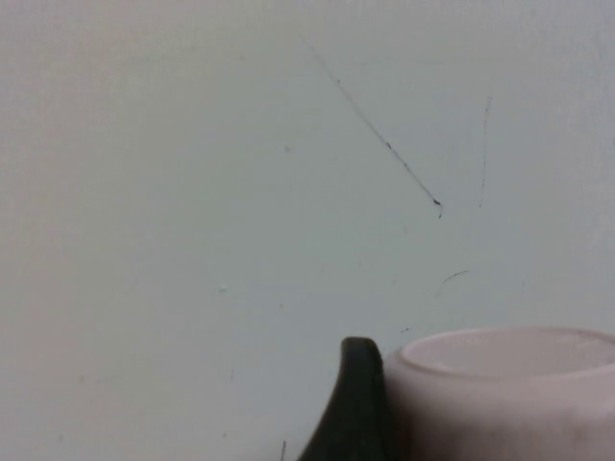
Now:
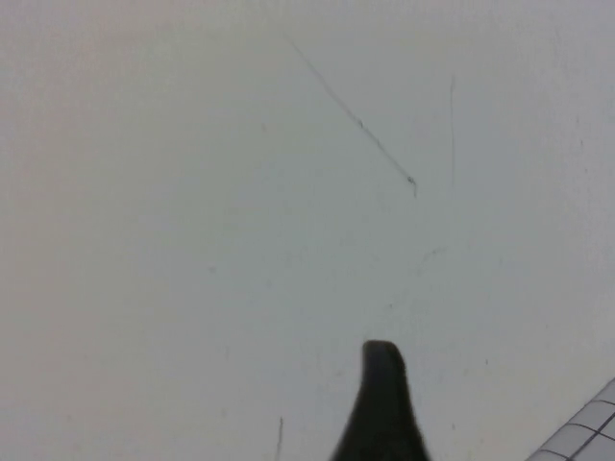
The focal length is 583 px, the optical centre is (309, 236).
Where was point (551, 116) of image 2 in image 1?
[587, 138]
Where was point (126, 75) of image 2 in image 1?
[148, 86]
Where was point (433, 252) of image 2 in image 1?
[454, 275]
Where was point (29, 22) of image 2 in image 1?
[50, 28]
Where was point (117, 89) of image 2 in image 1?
[138, 100]
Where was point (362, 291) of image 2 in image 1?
[377, 314]
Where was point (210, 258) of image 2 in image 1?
[224, 277]
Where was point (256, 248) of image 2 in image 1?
[271, 267]
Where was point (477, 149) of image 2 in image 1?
[508, 171]
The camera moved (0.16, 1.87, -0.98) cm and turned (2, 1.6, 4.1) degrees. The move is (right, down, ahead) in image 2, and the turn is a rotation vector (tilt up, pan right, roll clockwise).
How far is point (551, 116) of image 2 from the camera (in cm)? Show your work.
Match in image 1: (587, 138)
Lens distortion: small
With the camera's turn undone = (587, 138) rotated by (-2, -1.6, -4.1) degrees = (559, 141)
Shift in y = 141 - 116 = 25 px
Pixels from centre = 141 - 236 = -95 px
Depth = (focal length × move down - pixels from centre × move ahead) / shift = (583 × 1.87 - (-95) × (-0.98)) / 25 = (1090.21 - 93.1) / 25 = 997.11 / 25 = 39.9 cm
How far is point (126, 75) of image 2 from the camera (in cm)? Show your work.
Match in image 1: (148, 86)
Lens distortion: small
With the camera's turn undone = (148, 86) rotated by (-2, -1.6, -4.1) degrees = (122, 119)
Shift in y = 119 - 75 = 44 px
Pixels from centre = 119 - 236 = -117 px
Depth = (focal length × move down - pixels from centre × move ahead) / shift = (583 × 1.87 - (-117) × (-0.98)) / 44 = (1090.21 - 114.66) / 44 = 975.55 / 44 = 22.2 cm
